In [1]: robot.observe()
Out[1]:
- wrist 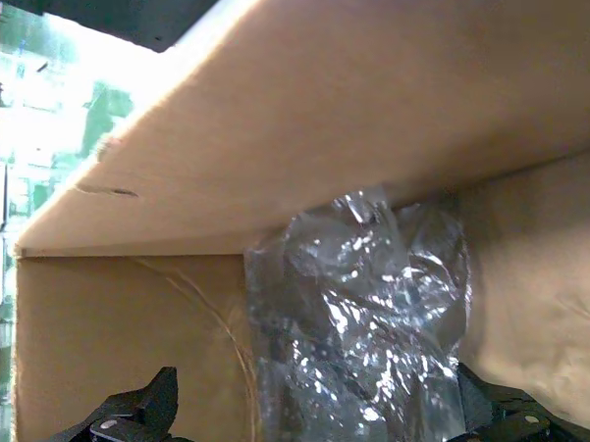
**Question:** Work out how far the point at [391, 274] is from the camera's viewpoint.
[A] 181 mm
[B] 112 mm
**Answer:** A

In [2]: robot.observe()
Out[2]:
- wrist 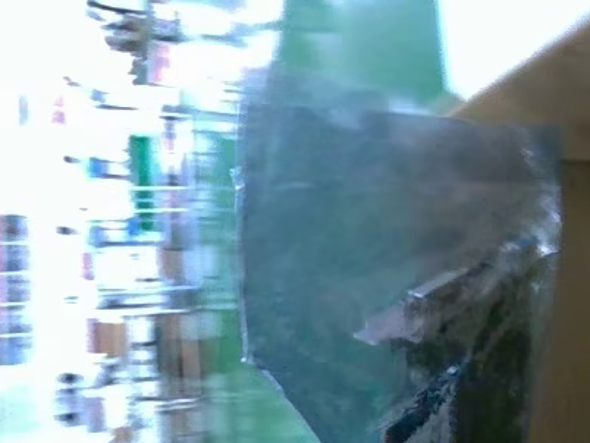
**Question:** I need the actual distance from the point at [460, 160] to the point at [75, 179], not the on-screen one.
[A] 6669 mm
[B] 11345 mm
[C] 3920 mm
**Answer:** A

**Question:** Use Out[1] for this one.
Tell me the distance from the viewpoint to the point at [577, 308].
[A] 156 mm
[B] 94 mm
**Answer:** A

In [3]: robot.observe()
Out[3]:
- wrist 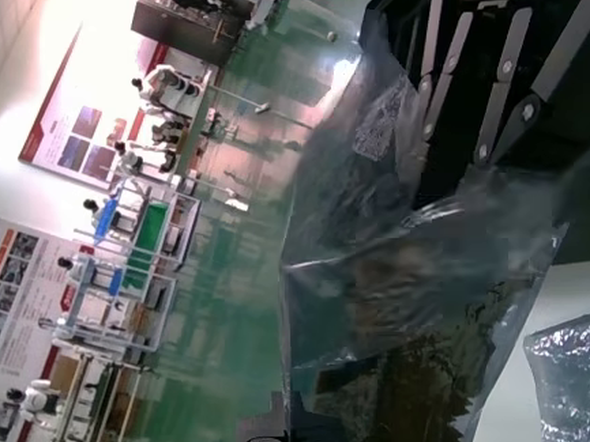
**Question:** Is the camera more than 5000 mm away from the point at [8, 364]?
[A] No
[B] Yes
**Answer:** B

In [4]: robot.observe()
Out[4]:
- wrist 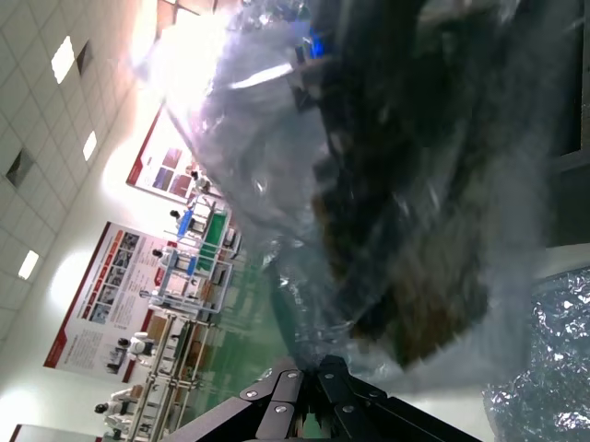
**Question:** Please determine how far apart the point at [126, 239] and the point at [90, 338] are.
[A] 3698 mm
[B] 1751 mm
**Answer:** B

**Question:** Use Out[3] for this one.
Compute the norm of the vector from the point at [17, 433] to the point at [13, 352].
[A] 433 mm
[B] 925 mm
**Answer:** B

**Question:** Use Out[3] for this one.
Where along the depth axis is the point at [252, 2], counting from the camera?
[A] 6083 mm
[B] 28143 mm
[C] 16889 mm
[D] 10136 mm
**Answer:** A

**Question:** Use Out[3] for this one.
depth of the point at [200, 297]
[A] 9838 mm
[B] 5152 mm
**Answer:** B

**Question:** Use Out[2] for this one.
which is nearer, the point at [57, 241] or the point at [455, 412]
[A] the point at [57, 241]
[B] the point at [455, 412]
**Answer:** B

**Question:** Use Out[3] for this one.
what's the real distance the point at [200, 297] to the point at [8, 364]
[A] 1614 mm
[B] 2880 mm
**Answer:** B

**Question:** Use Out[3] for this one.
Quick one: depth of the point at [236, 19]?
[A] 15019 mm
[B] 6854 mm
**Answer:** B

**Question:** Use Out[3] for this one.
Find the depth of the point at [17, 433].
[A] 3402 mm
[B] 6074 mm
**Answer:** B

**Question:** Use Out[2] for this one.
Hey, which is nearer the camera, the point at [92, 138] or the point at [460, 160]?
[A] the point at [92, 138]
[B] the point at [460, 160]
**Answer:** B

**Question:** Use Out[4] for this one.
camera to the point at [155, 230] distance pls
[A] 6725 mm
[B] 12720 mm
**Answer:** A

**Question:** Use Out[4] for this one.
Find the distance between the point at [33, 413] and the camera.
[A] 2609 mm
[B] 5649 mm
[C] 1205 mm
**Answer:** B

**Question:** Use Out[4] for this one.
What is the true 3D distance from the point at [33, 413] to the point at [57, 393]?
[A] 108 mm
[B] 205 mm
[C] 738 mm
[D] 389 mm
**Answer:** D

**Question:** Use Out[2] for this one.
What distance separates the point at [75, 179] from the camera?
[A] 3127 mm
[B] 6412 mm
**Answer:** B

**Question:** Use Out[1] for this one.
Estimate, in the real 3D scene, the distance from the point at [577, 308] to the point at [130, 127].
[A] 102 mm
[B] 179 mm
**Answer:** B

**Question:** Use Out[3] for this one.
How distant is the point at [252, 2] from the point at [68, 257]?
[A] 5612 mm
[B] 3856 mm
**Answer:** B

